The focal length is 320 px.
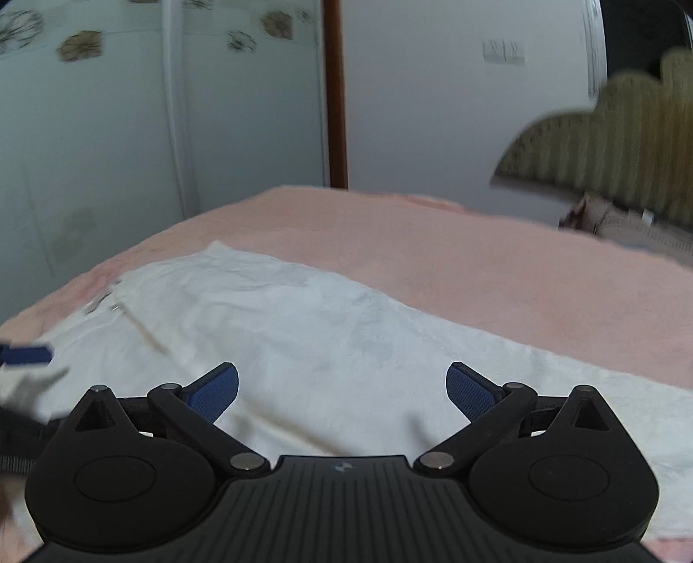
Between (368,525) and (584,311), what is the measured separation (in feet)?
1.131

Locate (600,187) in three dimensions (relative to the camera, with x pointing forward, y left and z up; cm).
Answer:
(85.9, -93.1, 38.1)

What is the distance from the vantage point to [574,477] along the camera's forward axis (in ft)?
0.135

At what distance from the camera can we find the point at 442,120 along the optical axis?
114.7 cm

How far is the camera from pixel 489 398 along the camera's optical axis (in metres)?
0.096

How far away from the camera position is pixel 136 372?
8.70 inches

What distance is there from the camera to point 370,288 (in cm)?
32.4

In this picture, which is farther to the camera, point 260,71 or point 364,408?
point 260,71

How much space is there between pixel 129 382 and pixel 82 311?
0.169m

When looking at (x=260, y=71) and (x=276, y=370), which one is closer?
(x=276, y=370)

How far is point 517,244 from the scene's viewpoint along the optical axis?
1.371ft

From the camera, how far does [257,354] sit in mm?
215

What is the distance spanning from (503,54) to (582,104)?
355mm

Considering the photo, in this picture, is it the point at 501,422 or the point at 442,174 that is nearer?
the point at 501,422

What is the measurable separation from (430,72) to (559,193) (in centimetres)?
70.7

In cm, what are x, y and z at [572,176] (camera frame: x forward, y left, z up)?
(90.9, -83.3, 42.5)

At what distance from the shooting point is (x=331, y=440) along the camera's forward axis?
6.53 inches

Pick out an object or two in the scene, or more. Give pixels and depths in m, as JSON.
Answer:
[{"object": "pink bedspread", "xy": [477, 269], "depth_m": 0.358}, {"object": "pants", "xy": [303, 329], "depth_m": 0.245}]
